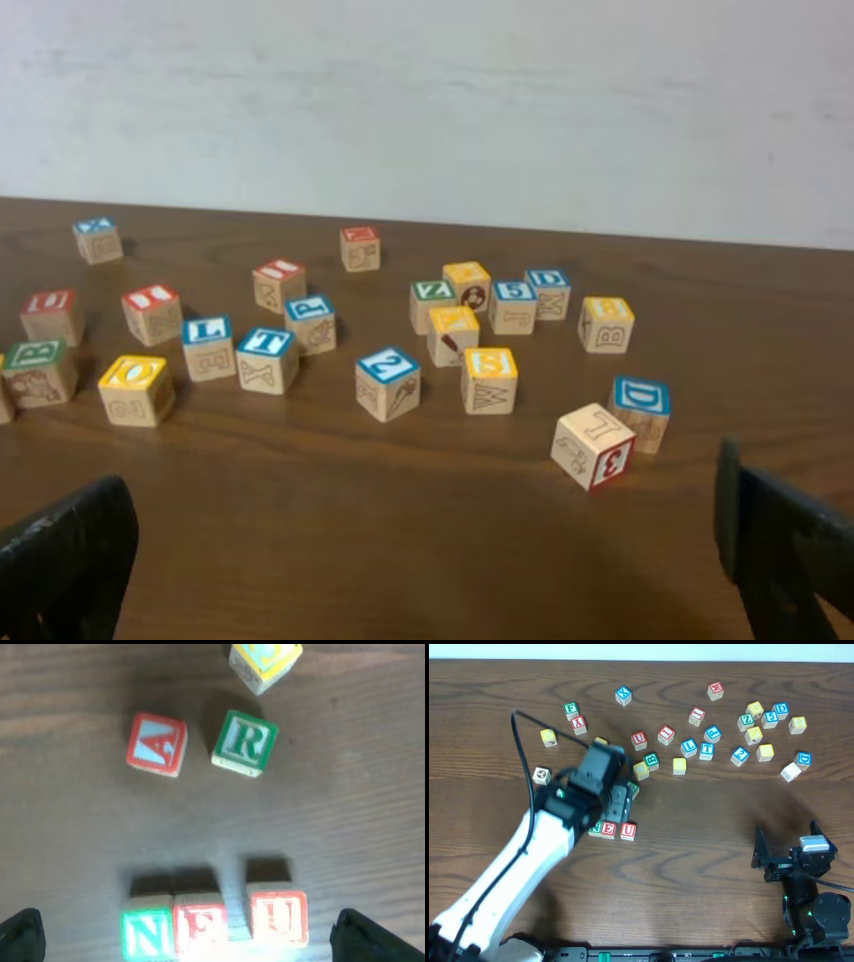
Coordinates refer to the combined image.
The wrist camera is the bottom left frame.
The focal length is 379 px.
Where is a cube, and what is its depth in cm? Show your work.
Position in the image: (157, 744)
Edge pixels: (150, 771), (163, 717)
Span in pixels = √((163 − 150)² + (771 − 717)²) = 56 px
True span ≈ 3.2 cm
Distance from the camera = focal length × true span ÷ span in pixels = 379 × 3.2 ÷ 56 = 21.7 cm
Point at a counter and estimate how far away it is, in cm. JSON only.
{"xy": [415, 821], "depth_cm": 23.9}
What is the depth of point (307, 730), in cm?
24.2
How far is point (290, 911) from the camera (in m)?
0.211
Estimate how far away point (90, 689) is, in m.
0.247
